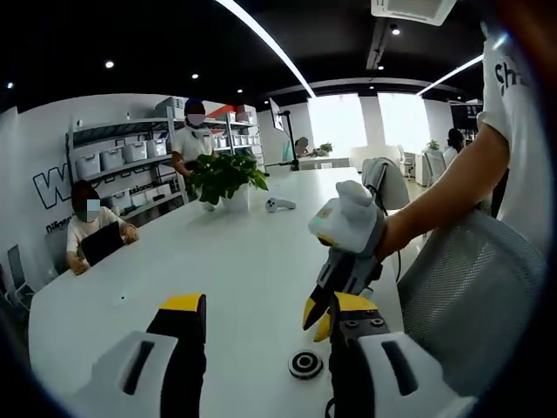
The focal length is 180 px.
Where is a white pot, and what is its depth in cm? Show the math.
Pixel: (238, 205)
Edges: (221, 198), (248, 198)
Apparent size = 248 − 221 = 27 px
Physical size ≈ 12.9 cm
Depth = focal length × physical size / apparent size = 180 × 12.9 / 27 = 86.0 cm
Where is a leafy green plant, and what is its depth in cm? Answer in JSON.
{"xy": [219, 176], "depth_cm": 76.5}
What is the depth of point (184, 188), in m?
2.373
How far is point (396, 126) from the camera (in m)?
4.214
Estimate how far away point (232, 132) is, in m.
4.066
